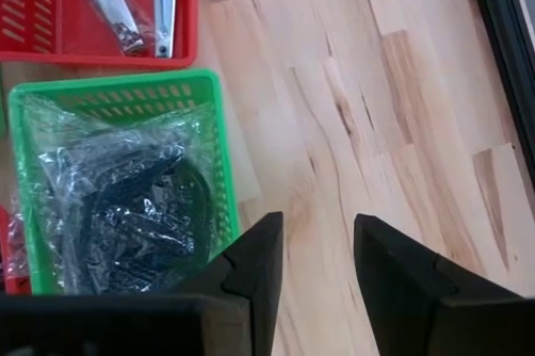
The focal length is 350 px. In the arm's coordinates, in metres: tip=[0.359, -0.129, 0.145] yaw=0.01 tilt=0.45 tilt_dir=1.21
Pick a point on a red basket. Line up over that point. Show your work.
Red basket: pixel (43, 26)
Where the gripper would land: (265, 201)
Offset right in the picture ≈ -0.150 m
Offset up in the picture ≈ 0.118 m
Picture right, in the arm's axes = (cos(yaw), sin(yaw)) = (cos(0.01), sin(0.01)) = (1.000, 0.010)
Picture up, in the arm's axes = (-sin(yaw), cos(yaw)) = (-0.010, 1.000)
Move = offset right × picture right + offset up × picture up = -0.150 × (1.000, 0.010) + 0.118 × (-0.010, 1.000) = (-0.151, 0.116) m
Target = tip + move = (0.359, -0.129) + (-0.151, 0.116) = (0.208, -0.013) m
Distance to move = √((-0.151)² + 0.116²) = 0.190 m
Lined up before the move (within 0.02 m)? 0.190 ≥ 0.02, so no
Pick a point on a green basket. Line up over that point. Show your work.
Green basket: pixel (126, 99)
Where the gripper would land: (265, 201)
Offset right in the picture ≈ -0.088 m
Offset up in the picture ≈ 0.064 m
Picture right, in the arm's axes = (cos(yaw), sin(yaw)) = (cos(0.01), sin(0.01)) = (1.000, 0.010)
Picture up, in the arm's axes = (-sin(yaw), cos(yaw)) = (-0.010, 1.000)
Move = offset right × picture right + offset up × picture up = -0.088 × (1.000, 0.010) + 0.064 × (-0.010, 1.000) = (-0.089, 0.063) m
Target = tip + move = (0.359, -0.129) + (-0.089, 0.063) = (0.270, -0.066) m
Distance to move = √((-0.089)² + 0.063²) = 0.109 m
Lined up before the move (within 0.02 m)? 0.109 ≥ 0.02, so no
